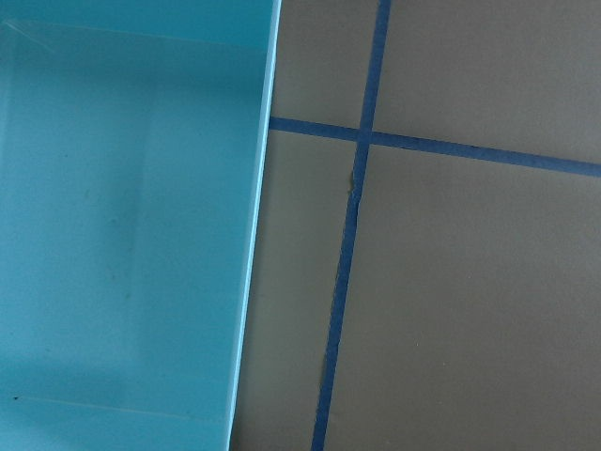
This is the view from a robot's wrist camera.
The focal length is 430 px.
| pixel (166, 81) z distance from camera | 0.350 meters |
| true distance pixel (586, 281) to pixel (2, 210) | 0.481 meters |
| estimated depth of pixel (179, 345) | 0.356 meters |
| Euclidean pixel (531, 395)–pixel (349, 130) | 0.266 meters |
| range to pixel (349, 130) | 0.353 meters |
